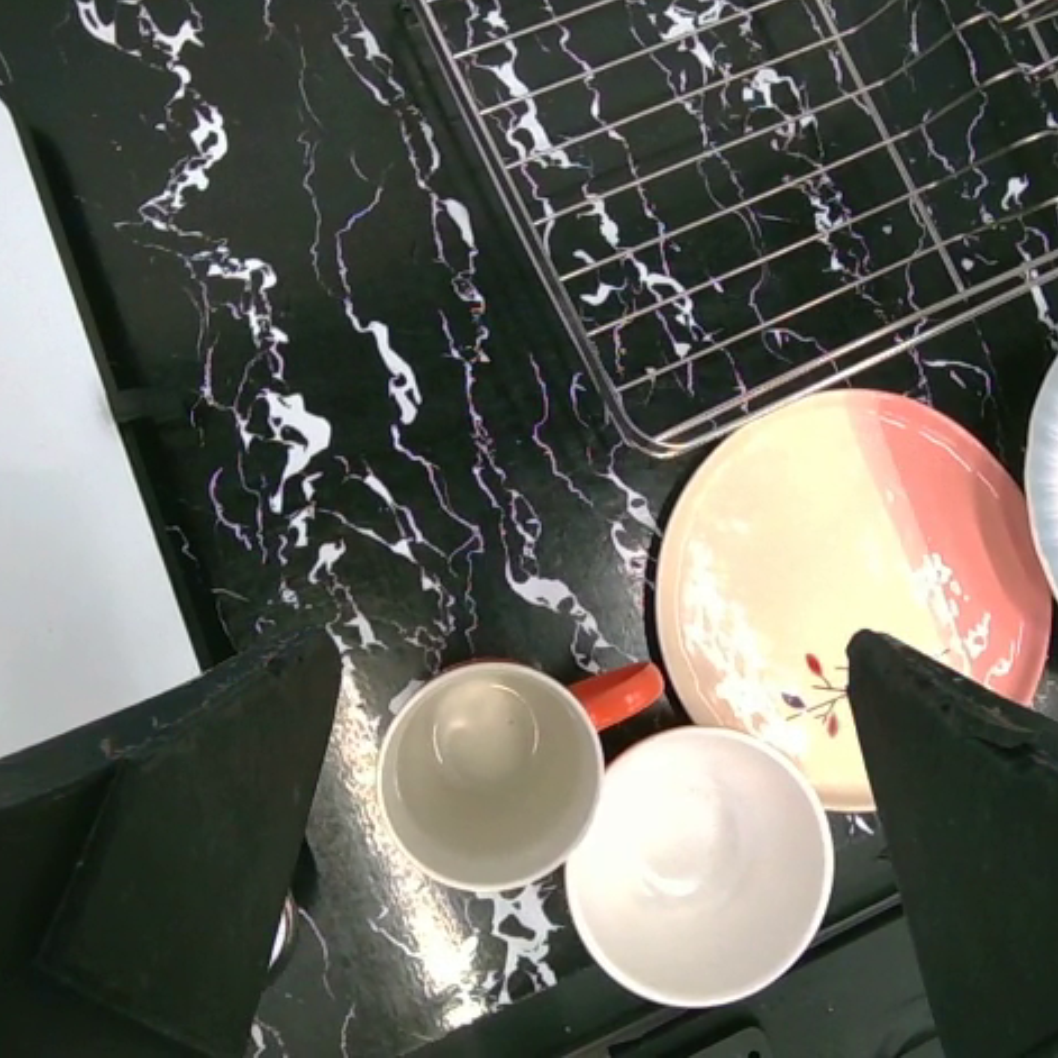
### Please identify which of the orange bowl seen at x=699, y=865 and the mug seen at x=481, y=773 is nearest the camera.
The mug, by the look of it.

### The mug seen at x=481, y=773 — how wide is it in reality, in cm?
Probably around 7.7 cm.

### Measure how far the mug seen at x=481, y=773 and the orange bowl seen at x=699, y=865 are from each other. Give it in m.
Estimated: 0.137 m.

